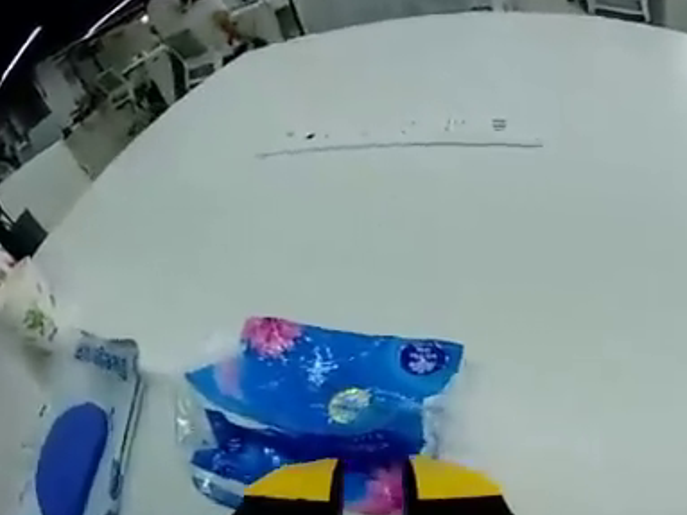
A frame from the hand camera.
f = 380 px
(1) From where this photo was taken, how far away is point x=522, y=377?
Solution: 16.7 centimeters.
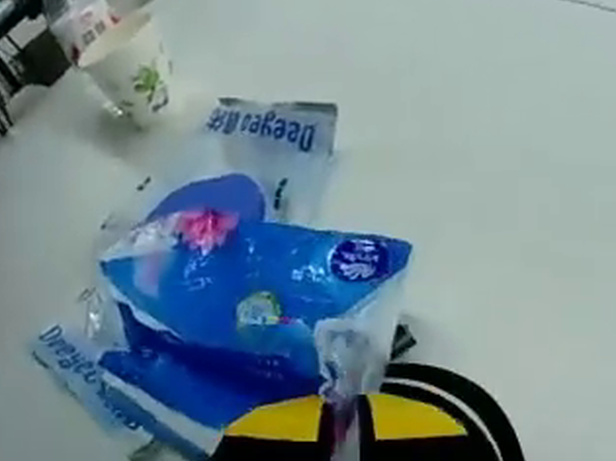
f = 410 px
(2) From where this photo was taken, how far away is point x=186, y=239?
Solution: 18.0 centimeters.
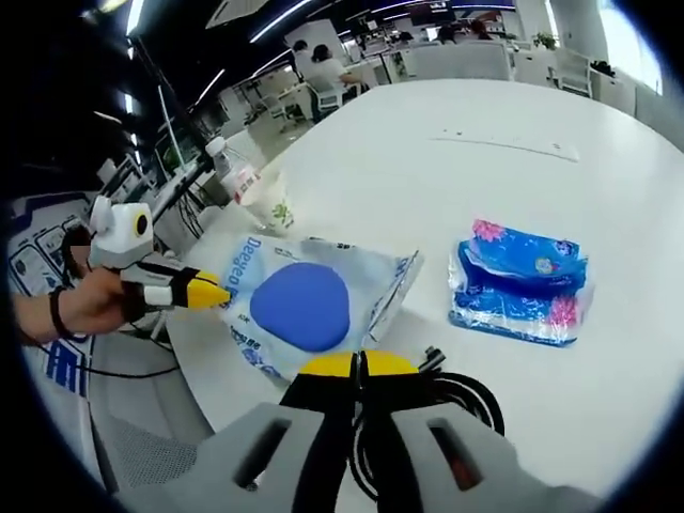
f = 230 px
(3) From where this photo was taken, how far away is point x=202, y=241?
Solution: 47.2 centimeters.
